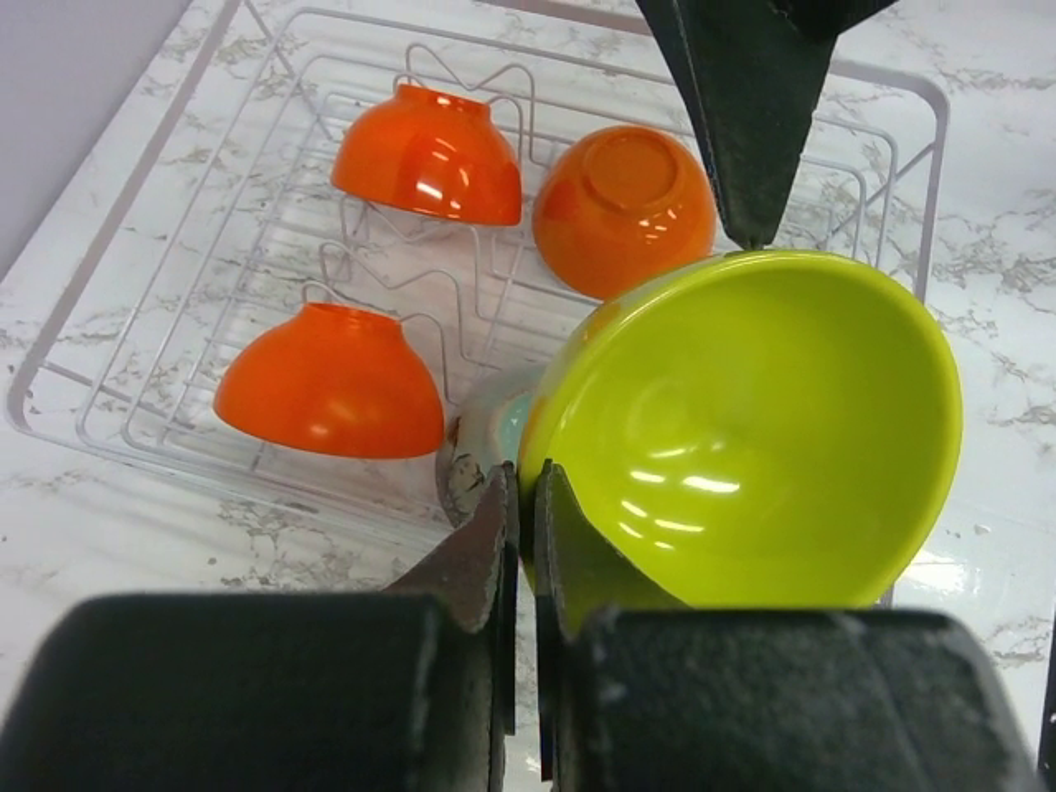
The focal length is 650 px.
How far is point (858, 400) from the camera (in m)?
0.172
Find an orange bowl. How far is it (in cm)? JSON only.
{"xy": [426, 152], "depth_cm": 33.0}
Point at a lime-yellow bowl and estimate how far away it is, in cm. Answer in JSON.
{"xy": [749, 416], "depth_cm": 18.7}
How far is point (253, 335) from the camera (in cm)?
42.5
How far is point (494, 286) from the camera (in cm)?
43.2
